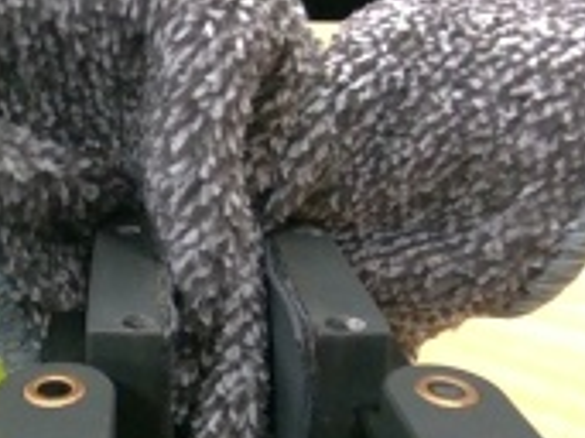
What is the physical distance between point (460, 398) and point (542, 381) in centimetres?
20.5

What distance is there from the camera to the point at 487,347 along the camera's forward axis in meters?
0.283

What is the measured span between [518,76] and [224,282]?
0.048 m

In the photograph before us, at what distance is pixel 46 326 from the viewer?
83 mm

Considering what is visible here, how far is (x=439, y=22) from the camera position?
107mm

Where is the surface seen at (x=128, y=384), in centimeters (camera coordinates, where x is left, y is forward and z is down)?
(1.7, 7.3, 1.7)

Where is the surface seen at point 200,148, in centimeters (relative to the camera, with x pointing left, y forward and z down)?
(1.1, 8.3, -0.8)

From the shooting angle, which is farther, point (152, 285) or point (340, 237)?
point (340, 237)

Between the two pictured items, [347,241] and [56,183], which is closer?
[56,183]

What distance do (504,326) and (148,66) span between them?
23.4 cm

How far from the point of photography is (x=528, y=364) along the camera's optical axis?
0.273 m

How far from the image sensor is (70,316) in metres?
0.084

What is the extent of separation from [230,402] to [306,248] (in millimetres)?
21

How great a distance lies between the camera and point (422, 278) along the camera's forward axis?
0.107 meters

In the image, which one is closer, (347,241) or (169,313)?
(169,313)

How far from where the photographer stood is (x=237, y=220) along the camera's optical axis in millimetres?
86

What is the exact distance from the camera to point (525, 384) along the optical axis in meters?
0.265

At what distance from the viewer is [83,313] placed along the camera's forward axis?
0.085 meters

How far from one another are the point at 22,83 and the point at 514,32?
0.066 meters

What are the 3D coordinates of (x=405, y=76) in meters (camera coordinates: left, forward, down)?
(-0.014, 0.100, -0.018)

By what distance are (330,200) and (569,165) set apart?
0.102ft
